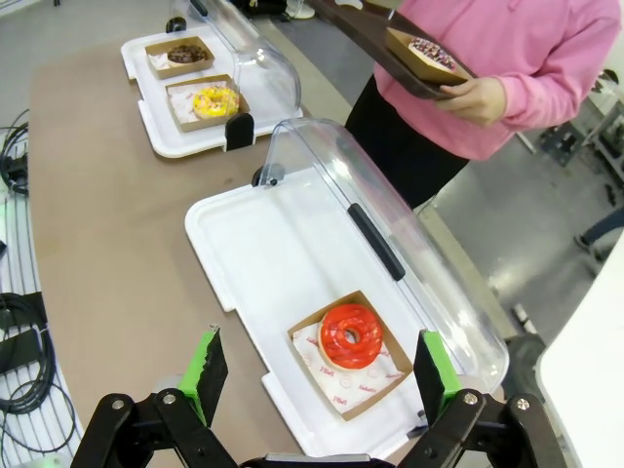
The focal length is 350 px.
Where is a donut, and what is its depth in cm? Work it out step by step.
Location: (349, 321)
Endpoints: (350, 304), (350, 369)
Size in pixels = 369 − 304 = 65 px
Real size ≈ 8.9 cm
Depth = focal length × real size ÷ size in pixels = 350 × 8.9 ÷ 65 = 47.9 cm
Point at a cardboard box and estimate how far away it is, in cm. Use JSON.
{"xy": [402, 361], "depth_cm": 47.5}
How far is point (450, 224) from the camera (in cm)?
197.2
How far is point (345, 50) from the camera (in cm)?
261.1
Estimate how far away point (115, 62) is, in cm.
69.3
